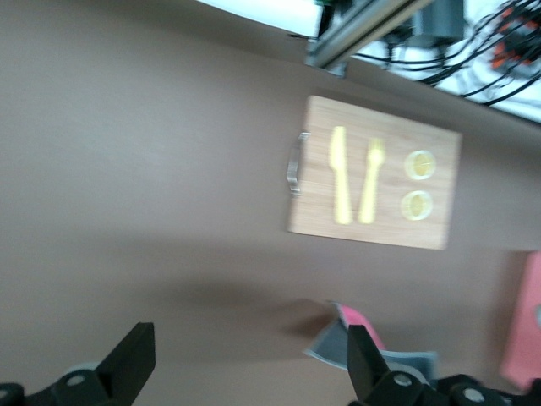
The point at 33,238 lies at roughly 458 mm from the camera.
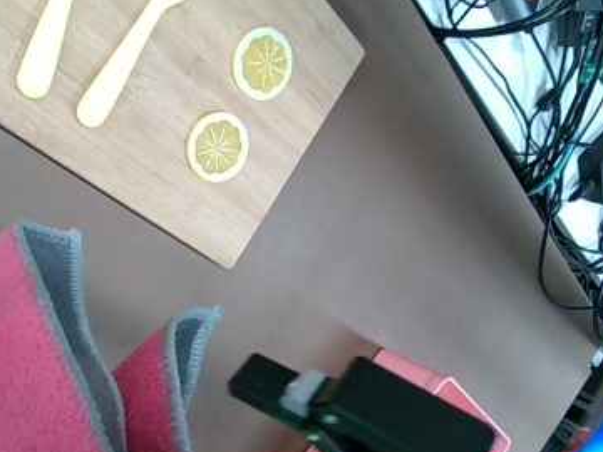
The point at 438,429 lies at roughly 260 mm from the camera.
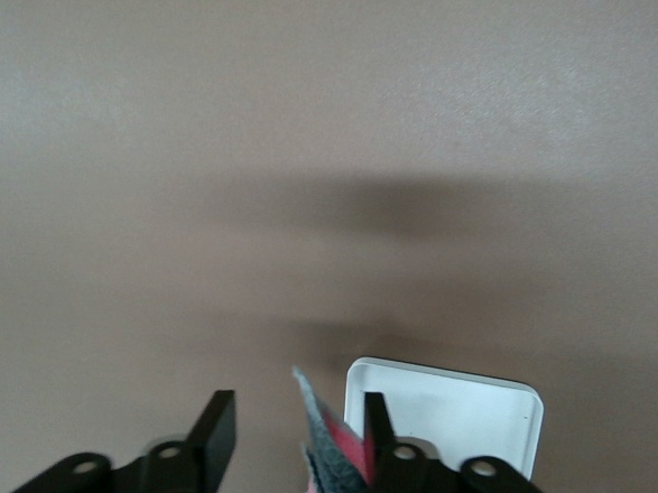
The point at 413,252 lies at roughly 226 mm from the camera.
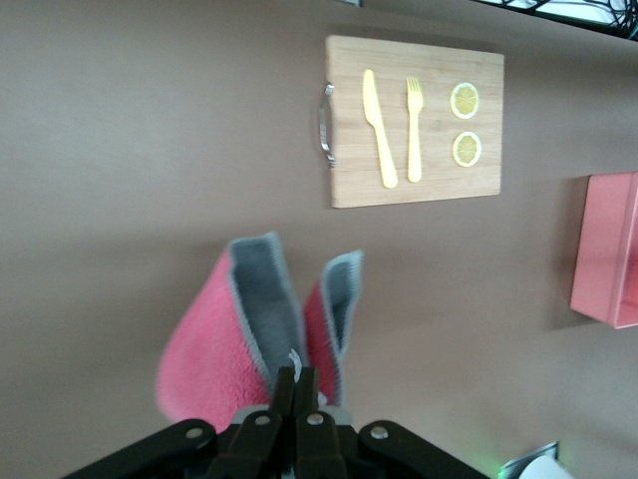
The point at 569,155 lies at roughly 769 mm from the camera.
